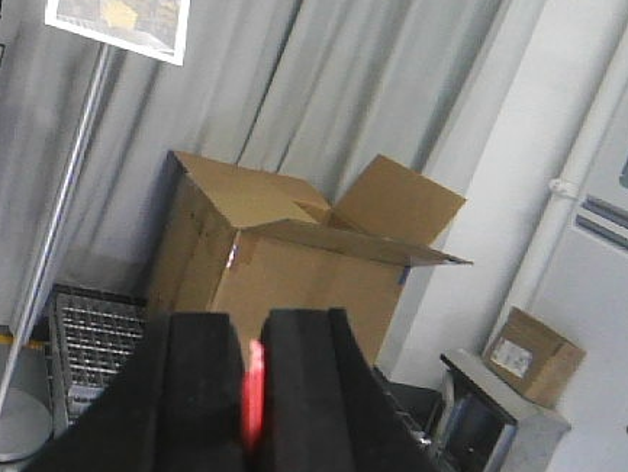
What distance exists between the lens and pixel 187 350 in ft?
0.318

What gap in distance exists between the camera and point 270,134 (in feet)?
7.192

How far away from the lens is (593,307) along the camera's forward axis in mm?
2090

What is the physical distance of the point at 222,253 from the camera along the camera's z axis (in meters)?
1.599

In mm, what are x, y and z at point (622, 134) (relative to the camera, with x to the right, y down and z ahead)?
(869, -292, 2109)

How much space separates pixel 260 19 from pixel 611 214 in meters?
1.126

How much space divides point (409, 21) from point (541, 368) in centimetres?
103.7

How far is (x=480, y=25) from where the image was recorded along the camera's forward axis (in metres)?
2.172

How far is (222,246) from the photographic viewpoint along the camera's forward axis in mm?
1606

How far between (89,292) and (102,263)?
3.72 inches

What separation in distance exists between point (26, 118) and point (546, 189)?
1.617m

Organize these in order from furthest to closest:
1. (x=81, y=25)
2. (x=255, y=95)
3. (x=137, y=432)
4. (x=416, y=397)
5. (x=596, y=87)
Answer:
(x=416, y=397) > (x=596, y=87) > (x=255, y=95) > (x=81, y=25) > (x=137, y=432)

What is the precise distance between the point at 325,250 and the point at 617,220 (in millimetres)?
910

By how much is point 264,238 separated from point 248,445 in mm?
1506

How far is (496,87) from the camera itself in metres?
2.241

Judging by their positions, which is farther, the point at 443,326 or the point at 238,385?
the point at 443,326

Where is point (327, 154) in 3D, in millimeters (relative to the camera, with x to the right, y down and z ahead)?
(43, -259, 2281)

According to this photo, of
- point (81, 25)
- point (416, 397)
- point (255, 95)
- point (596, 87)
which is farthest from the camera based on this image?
point (416, 397)

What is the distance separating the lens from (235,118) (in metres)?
2.130

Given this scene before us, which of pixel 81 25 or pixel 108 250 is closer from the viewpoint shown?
pixel 81 25

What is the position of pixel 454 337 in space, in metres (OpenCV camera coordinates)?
(0.468, 0.337, 2.500)

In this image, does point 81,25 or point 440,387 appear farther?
point 440,387

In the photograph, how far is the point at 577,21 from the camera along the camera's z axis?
2235mm
